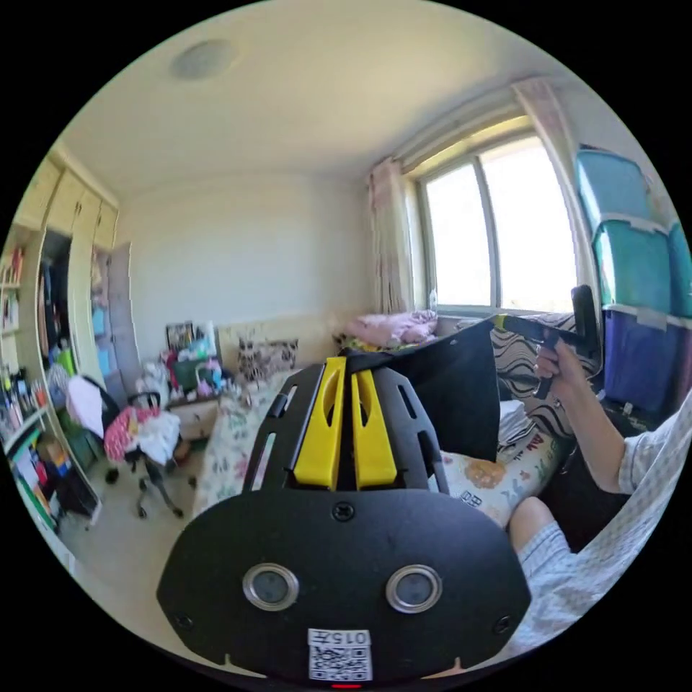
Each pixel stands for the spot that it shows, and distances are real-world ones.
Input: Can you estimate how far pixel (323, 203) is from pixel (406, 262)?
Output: approximately 162.7 centimeters
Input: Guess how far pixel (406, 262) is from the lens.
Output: approximately 233.0 centimeters
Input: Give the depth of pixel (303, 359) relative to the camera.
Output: approximately 276.6 centimeters
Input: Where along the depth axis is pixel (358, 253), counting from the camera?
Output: approximately 297.0 centimeters
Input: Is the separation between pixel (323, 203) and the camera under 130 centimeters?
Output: no
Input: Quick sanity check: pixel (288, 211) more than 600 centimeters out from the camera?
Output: no
